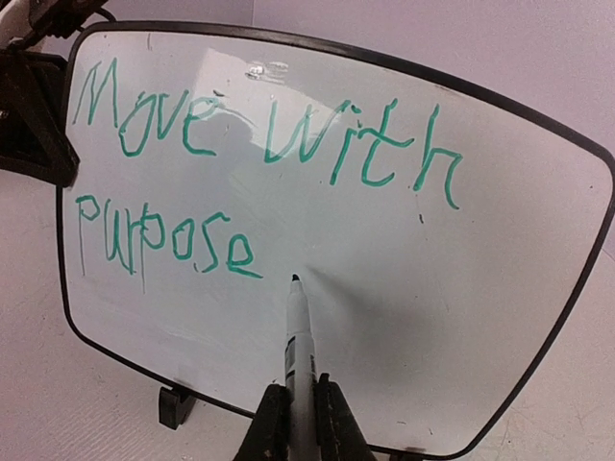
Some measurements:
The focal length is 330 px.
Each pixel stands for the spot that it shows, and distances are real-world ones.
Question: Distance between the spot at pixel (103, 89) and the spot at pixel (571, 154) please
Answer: About 226 mm apart.

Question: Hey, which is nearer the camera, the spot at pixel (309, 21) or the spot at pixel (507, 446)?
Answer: The spot at pixel (507, 446) is in front.

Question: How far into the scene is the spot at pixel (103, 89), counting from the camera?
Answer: 139 mm from the camera.

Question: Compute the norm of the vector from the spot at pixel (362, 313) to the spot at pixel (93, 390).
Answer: The distance is about 206 mm.

